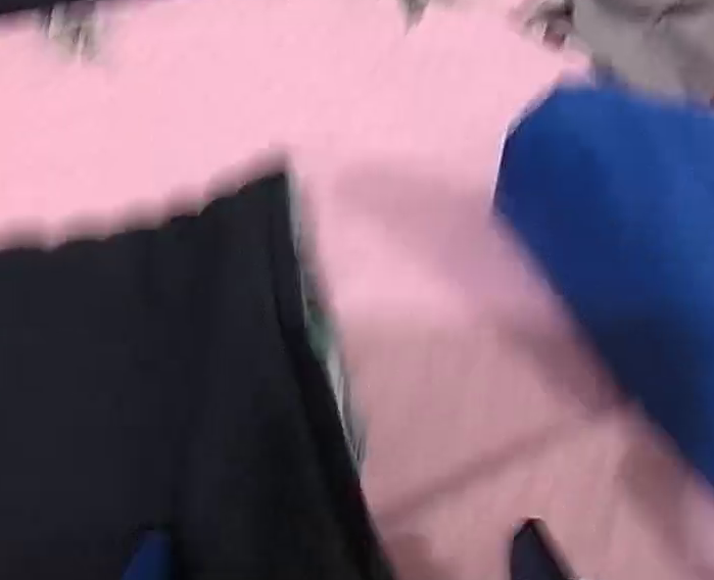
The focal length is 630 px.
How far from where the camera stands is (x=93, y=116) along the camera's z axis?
0.708 feet

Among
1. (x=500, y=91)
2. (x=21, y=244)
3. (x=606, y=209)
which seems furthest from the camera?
(x=500, y=91)

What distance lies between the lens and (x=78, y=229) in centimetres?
18.2

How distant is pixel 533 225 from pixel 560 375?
0.044m

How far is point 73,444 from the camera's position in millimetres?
138

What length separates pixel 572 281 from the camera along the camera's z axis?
0.549 feet

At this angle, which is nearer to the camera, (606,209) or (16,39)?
(606,209)

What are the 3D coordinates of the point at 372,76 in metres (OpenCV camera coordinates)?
(0.006, -0.084, 0.237)

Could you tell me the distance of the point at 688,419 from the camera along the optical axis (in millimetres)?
142

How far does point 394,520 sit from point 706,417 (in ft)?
0.270

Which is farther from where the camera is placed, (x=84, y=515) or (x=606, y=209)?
(x=606, y=209)

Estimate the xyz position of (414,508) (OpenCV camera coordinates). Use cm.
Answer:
(1.3, 4.9, 13.5)

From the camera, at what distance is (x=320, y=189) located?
0.196 metres

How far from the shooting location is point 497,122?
0.227m

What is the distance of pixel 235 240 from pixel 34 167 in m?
0.092

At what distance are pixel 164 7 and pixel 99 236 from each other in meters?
0.144

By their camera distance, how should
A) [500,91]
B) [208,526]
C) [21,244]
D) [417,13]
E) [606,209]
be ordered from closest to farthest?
[208,526] → [606,209] → [21,244] → [500,91] → [417,13]

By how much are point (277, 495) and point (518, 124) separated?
0.115 metres

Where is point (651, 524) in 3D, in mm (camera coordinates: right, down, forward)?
(74, 56, 136)

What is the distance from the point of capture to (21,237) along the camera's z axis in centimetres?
17.8

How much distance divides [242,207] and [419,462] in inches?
3.33

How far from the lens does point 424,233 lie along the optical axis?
188mm

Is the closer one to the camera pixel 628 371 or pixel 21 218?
pixel 628 371
